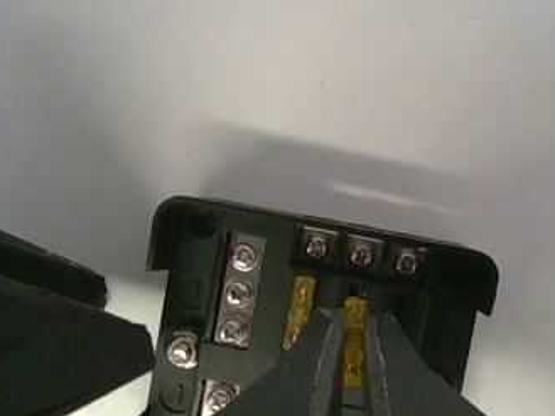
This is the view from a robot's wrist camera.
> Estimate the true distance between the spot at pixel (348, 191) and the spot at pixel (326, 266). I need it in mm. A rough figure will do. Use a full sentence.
The spot at pixel (348, 191) and the spot at pixel (326, 266) are 32 millimetres apart.
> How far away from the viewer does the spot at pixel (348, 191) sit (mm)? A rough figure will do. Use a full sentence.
Relative to the camera, the spot at pixel (348, 191) sits at a depth of 196 millimetres.
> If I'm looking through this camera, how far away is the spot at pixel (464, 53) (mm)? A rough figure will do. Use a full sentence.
Relative to the camera, the spot at pixel (464, 53) sits at a depth of 191 millimetres.
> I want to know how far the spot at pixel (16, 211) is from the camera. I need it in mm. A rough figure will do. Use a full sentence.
From the lens, the spot at pixel (16, 211) is about 212 millimetres away.
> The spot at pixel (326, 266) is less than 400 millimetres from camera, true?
Yes
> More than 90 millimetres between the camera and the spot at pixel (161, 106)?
Yes
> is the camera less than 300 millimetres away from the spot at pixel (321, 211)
Yes
